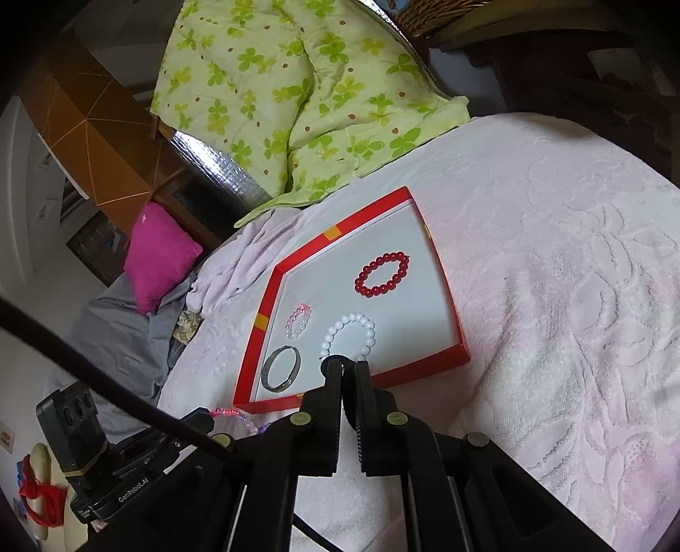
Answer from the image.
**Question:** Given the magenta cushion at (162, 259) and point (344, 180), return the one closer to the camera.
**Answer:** Point (344, 180) is in front.

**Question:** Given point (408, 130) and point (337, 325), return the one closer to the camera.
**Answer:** Point (337, 325) is in front.

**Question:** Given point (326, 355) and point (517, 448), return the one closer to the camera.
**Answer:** Point (517, 448) is in front.

